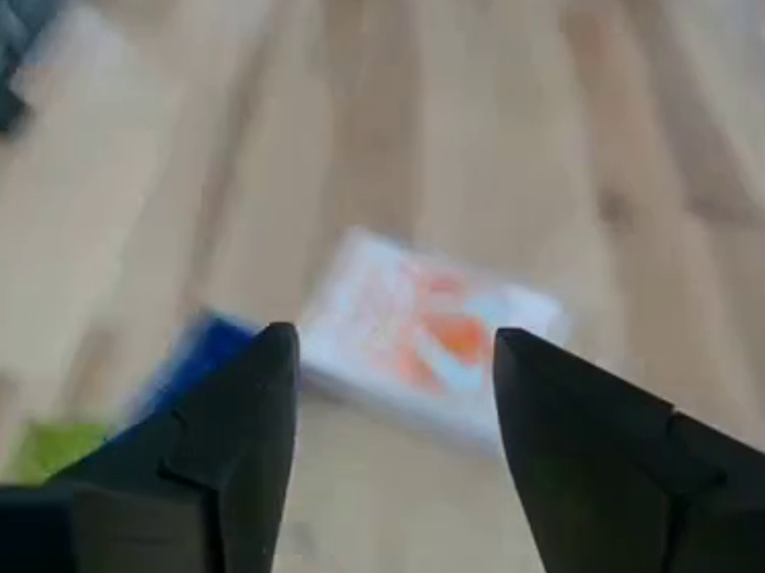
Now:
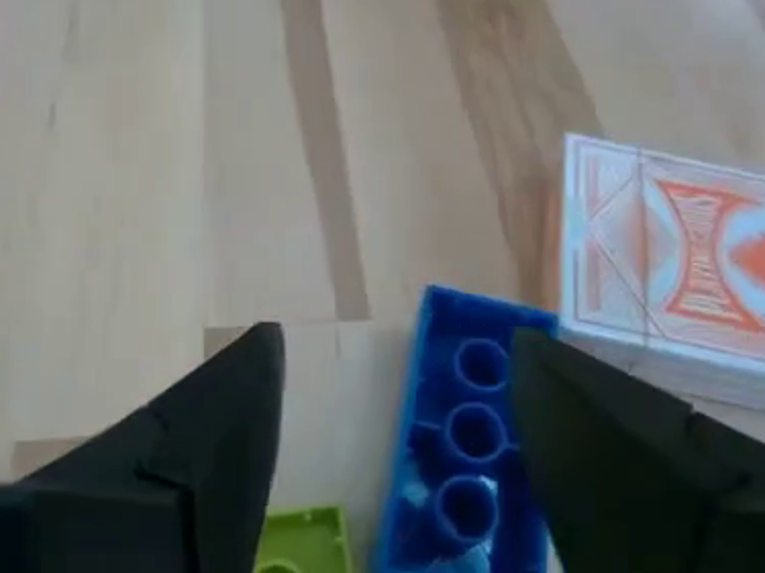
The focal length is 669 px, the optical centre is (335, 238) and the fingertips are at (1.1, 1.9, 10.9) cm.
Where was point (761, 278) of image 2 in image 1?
[438, 341]
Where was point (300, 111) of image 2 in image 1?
[205, 194]
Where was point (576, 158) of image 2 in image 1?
[352, 244]
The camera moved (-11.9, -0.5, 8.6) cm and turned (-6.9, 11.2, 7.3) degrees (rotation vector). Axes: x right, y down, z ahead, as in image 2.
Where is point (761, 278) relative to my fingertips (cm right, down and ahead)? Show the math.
Same point in image 1: (438, 341)
Lens distortion: small
With the camera's turn undone = (438, 341) rotated by (6.9, -11.2, -7.3) degrees = (313, 254)
Parallax in x = 313 - 761 = -448 px
Pixels from centre = 313 - 335 = -22 px
Depth = (focal length * move right - pixels from centre * move ahead) / parallax = (669 * (-11.9) - (-22) * 8.6) / (-448) = (-7961.1 - (-189.2)) / (-448) = -7771.9 / (-448) = 17.3 cm
Right of the camera = (x - centre x) * depth / focal length = (761 - 335) * 17.3 / 669 = 11.0 cm
Down from the camera = (y - centre y) * depth / focal length = (278 - 238) * 17.3 / 669 = 1.0 cm
From the fingertips = (right, down, depth) - fingertips = (11.0, 1.0, 17.3) - (1.1, 1.9, 10.9) = (9.9, -0.9, 6.4) cm
Between the fingers? no
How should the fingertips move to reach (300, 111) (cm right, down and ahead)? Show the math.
Same point in image 1: (205, 194)
Lens distortion: small
With the camera's turn undone = (205, 194) rotated by (6.9, -11.2, -7.3) degrees = (49, 134)
Parallax in x = 49 - 300 = -251 px
Pixels from centre = 49 - 335 = -286 px
Depth = (focal length * move right - pixels from centre * move ahead) / parallax = (669 * (-11.9) - (-286) * 8.6) / (-251) = (-7961.1 - (-2459.6)) / (-251) = -5501.5 / (-251) = 21.9 cm
Right of the camera = (x - centre x) * depth / focal length = (300 - 335) * 21.9 / 669 = -1.1 cm
Down from the camera = (y - centre y) * depth / focal length = (111 - 238) * 21.9 / 669 = -4.2 cm
From the fingertips = (right, down, depth) - fingertips = (-1.1, -4.2, 21.9) - (1.1, 1.9, 10.9) = (-2.2, -6.1, 11.0) cm
Between the fingers? no
